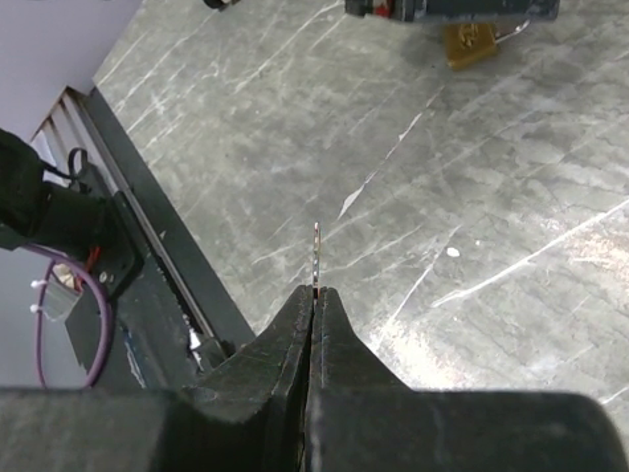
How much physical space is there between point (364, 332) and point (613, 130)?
175mm

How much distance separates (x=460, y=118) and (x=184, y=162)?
0.917 feet

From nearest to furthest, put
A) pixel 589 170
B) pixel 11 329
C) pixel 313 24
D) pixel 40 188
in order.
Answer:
pixel 589 170, pixel 313 24, pixel 40 188, pixel 11 329

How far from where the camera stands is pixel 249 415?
4.6 cm

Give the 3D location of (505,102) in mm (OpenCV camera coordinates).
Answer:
(113, -79, 304)

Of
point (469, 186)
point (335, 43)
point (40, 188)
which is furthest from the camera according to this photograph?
point (40, 188)

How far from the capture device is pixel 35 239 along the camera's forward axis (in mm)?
484

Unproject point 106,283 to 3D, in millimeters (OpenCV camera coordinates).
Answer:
(-194, 44, 494)

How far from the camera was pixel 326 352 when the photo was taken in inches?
3.75

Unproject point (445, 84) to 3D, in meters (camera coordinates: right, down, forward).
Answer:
(0.086, -0.099, 0.336)

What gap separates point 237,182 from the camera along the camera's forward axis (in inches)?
17.29

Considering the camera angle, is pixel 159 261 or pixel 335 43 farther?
pixel 159 261

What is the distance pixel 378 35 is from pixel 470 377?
258 millimetres

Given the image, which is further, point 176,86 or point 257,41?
point 176,86

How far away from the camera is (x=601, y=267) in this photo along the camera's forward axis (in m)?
0.243

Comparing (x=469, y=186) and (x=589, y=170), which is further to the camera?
(x=469, y=186)

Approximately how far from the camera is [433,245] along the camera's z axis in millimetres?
303

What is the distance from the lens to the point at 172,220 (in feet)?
1.576

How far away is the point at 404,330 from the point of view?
11.71 inches

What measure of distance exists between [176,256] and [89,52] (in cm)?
42.2

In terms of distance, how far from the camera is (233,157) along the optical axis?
1.486 feet

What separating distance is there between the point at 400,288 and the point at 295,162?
14.4 centimetres

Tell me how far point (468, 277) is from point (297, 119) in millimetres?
202
